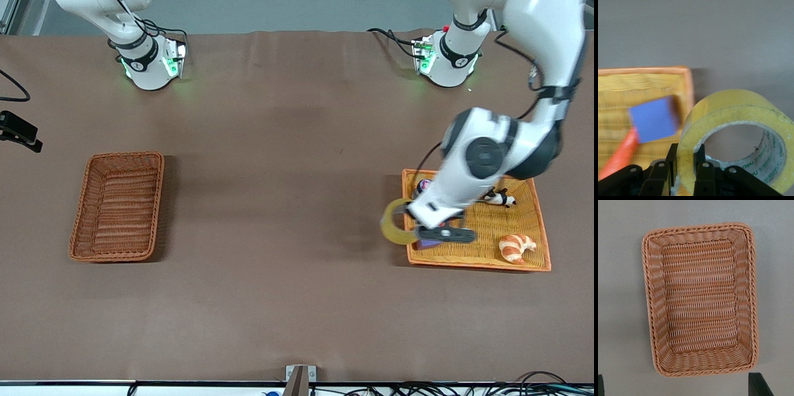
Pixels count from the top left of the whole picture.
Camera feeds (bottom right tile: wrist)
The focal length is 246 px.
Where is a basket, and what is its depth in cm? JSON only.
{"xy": [701, 307], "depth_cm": 60.6}
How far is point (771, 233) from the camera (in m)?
0.58
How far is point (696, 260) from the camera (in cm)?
58.8
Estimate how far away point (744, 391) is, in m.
0.64
